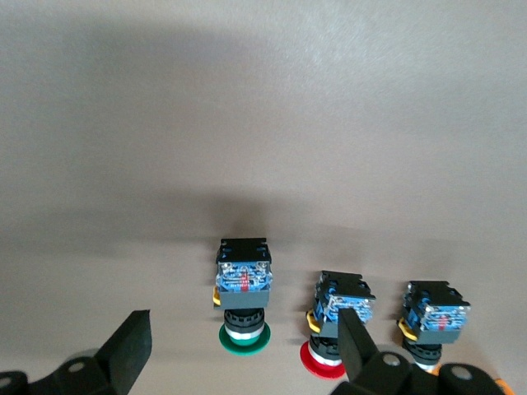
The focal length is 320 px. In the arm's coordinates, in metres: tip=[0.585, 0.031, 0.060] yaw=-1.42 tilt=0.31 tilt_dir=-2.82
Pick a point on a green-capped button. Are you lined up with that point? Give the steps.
Green-capped button: at (244, 304)
Where the gripper would land: (243, 267)
Error right in the image ≈ 0.000 m
Error up in the image ≈ -0.028 m
Image right, in the arm's axes = (cos(yaw), sin(yaw)) = (cos(-1.42), sin(-1.42)) = (0.150, -0.989)
Image up, in the arm's axes = (-sin(yaw), cos(yaw)) = (0.989, 0.150)
Move = error right × image right + error up × image up = 0.000 × (0.150, -0.989) + (-0.028) × (0.989, 0.150) = (-0.028, -0.004) m
Goal = tip + move = (0.585, 0.031) + (-0.028, -0.004) = (0.557, 0.027) m
Length of the move = √((-0.028)² + (-0.004)²) = 0.028 m
Lined up (within 0.02 m)? 0.028 ≥ 0.02, so no
